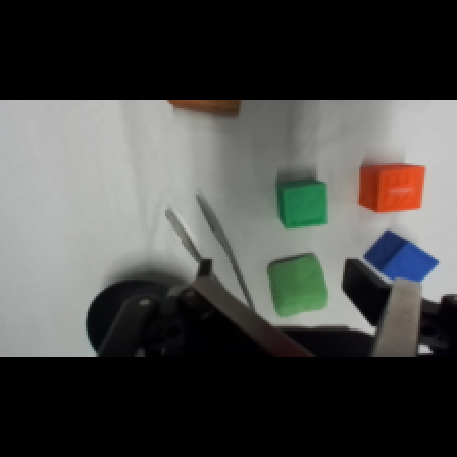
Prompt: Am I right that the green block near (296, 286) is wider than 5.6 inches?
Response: no

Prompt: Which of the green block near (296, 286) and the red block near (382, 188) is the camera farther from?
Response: the green block

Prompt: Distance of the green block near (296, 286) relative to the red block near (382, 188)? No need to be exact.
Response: 18 centimetres

